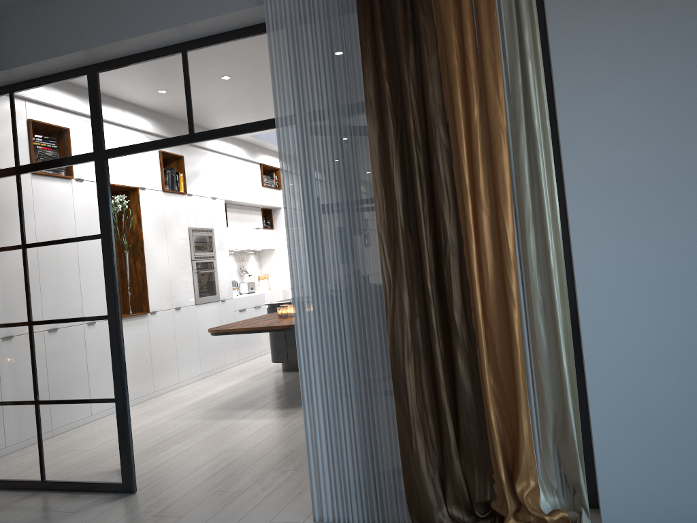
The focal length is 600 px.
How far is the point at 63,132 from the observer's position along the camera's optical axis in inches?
154

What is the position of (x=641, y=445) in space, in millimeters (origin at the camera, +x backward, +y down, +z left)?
(-2640, 872, -1282)

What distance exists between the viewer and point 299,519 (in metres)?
3.11

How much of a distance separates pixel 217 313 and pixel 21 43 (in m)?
5.02

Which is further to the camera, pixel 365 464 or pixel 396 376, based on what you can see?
pixel 365 464

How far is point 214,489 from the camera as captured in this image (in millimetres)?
3675

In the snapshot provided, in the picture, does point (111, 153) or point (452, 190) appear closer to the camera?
point (452, 190)

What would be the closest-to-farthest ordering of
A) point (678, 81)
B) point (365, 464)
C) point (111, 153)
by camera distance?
point (678, 81), point (365, 464), point (111, 153)

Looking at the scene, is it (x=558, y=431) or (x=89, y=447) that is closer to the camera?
(x=558, y=431)

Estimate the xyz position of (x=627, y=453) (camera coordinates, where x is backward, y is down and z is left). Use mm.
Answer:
(-2660, 917, -1229)

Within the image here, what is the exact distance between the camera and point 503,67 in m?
2.77

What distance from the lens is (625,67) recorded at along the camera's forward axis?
8.72 ft

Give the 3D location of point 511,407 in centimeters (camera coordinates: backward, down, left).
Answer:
(-270, 73, -73)

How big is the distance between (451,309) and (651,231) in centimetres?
93

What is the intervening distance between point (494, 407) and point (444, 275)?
62 cm

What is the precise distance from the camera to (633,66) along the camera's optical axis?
8.68 ft

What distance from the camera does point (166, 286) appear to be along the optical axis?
7.23 metres

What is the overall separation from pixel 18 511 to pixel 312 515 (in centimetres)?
186

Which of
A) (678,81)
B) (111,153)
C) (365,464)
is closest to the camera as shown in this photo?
(678,81)

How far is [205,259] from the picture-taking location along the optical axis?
8095 mm

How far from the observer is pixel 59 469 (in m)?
3.93

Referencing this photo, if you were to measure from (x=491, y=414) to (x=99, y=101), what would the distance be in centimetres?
299

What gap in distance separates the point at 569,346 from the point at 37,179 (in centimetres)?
342
